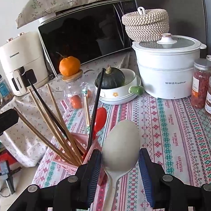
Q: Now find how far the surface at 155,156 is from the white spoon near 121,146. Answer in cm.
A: 20.9 cm
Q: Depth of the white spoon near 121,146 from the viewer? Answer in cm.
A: 12.4 cm
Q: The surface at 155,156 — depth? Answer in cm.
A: 28.8 cm
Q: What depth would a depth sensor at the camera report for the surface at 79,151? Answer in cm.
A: 27.3 cm
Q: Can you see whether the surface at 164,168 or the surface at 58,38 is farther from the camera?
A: the surface at 58,38
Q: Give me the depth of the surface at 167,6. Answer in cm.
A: 52.5 cm
